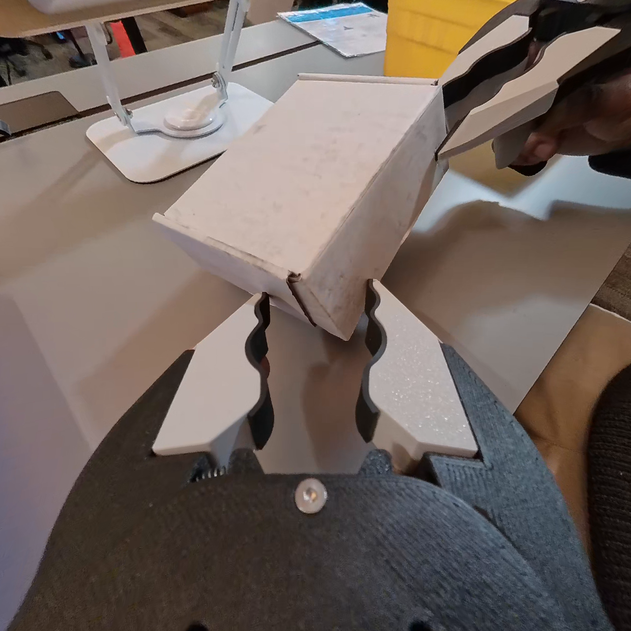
Range to the point at (x=278, y=263)? -> The photo places the point at (x=278, y=263) at a depth of 11.7 cm.
At what distance from the camera does the point at (x=262, y=227) appear? -> The camera's distance to the point at (x=262, y=227) comes out to 12.9 cm.
the depth at the point at (x=471, y=186)? -> The point at (x=471, y=186) is at a depth of 28.7 cm.
Less than 30 cm between the lens and the point at (x=369, y=221)? (yes/no) -> Yes
